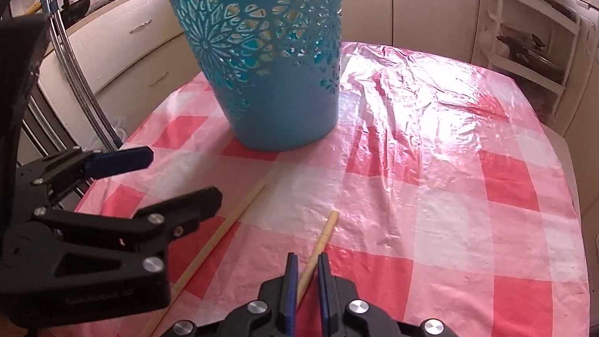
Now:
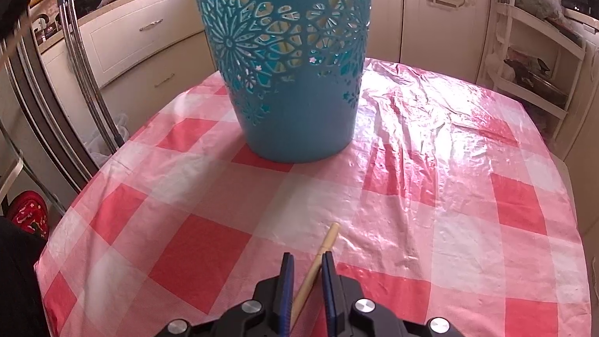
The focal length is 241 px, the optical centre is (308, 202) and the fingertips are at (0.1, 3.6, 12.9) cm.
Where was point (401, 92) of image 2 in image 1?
[387, 73]
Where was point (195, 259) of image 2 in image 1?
[190, 249]
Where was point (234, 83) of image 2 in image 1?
[215, 81]
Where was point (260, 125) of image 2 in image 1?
[244, 118]
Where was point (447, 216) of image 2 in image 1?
[431, 194]
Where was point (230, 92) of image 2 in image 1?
[213, 89]
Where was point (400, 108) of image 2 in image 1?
[385, 90]
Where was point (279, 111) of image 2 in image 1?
[259, 104]
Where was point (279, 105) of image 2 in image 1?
[259, 97]
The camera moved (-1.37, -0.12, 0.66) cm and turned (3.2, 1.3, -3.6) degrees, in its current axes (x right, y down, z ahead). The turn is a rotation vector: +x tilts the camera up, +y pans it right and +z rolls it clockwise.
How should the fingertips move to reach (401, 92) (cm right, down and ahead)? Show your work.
Match in image 1: (387, 73)
Lens distortion: noticeable, but triangulation still works here
Corrected for the turn = (387, 73) rotated by (-3.2, -1.3, 3.6) degrees = (386, 95)
Shift in x = 386 - 401 = -15 px
Pixels from centre = 386 - 308 = 78 px
Depth = (focal length * move right - pixels from centre * move ahead) / shift = (241 * (-1.37) - 78 * 0.66) / (-15) = (-330.17 - 51.48) / (-15) = -381.65 / (-15) = 25.4 cm
Right of the camera: about 11.2 cm
Down from the camera: about -13.2 cm
Offset = (right, down, depth) - fingertips = (11.2, -13.2, 25.4) - (0.1, 3.6, 12.9) = (11.1, -16.8, 12.5) cm
Would the fingertips close on that exact spot? no
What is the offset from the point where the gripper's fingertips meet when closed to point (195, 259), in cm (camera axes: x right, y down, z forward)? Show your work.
Match in image 1: (190, 249)
Lens distortion: noticeable, but triangulation still works here
Corrected for the turn = (190, 249) rotated by (-3.2, -1.3, 3.6) degrees = (178, 256)
Shift in x = 178 - 195 = -17 px
Pixels from centre = 178 - 308 = -130 px
Depth = (focal length * move right - pixels from centre * move ahead) / shift = (241 * (-1.37) - (-130) * 0.66) / (-17) = (-330.17 - (-85.8)) / (-17) = -244.37 / (-17) = 14.4 cm
Right of the camera: about -7.5 cm
Down from the camera: about 3.8 cm
Offset = (right, down, depth) - fingertips = (-7.5, 3.8, 14.4) - (0.1, 3.6, 12.9) = (-7.6, 0.2, 1.5) cm
Would the fingertips close on that exact spot? no
